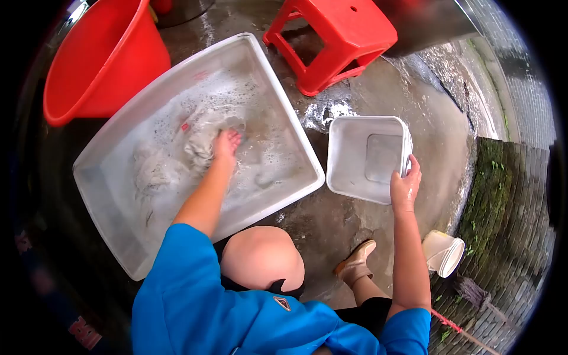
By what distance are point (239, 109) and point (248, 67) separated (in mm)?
135

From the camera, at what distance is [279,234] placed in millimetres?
328

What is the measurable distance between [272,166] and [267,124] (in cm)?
12.3

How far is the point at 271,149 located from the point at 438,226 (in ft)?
3.98

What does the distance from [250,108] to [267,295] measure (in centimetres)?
46.0

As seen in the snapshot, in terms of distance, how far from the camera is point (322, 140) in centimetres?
60.9

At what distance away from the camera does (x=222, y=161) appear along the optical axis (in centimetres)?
44.1

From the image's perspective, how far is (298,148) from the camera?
449mm

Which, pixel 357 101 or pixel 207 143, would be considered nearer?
pixel 207 143

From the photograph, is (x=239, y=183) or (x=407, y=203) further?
(x=239, y=183)

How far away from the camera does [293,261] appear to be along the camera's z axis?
30.7 cm

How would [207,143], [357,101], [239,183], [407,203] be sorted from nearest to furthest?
[407,203] < [207,143] < [239,183] < [357,101]

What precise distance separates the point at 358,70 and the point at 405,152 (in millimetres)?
352

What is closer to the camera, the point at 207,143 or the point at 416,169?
the point at 416,169

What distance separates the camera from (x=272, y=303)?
216mm

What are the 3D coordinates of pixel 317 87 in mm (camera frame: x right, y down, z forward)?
(105, -315, 521)

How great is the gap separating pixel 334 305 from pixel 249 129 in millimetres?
1014

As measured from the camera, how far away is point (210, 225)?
0.36m

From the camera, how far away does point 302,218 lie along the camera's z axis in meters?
0.66

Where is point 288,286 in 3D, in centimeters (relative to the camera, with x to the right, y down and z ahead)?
(0.7, 18.1, 29.1)

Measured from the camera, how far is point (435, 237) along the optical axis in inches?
32.98

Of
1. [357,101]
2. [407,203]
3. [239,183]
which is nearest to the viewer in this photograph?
[407,203]

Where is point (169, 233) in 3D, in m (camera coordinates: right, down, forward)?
(-0.214, 0.088, 0.279)
